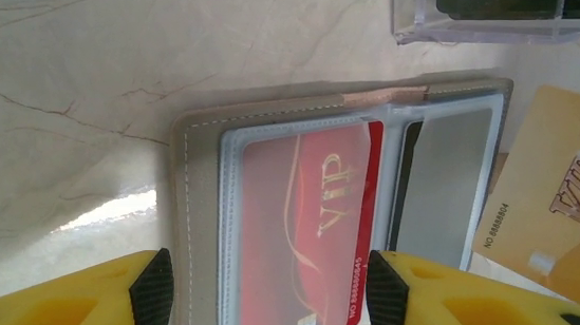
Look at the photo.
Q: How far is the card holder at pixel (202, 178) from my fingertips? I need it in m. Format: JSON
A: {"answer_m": 0.032}
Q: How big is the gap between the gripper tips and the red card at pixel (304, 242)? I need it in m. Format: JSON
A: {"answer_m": 0.046}
